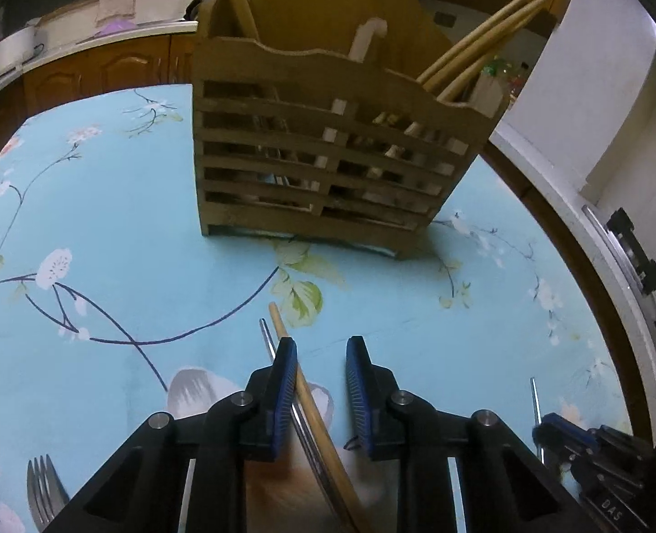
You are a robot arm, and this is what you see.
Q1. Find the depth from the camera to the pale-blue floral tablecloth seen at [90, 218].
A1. 161 mm

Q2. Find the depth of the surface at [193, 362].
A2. 128 mm

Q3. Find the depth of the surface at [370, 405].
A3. 82 mm

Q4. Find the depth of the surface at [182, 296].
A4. 147 mm

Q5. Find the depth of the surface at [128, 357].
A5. 118 mm

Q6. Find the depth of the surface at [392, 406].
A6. 78 mm

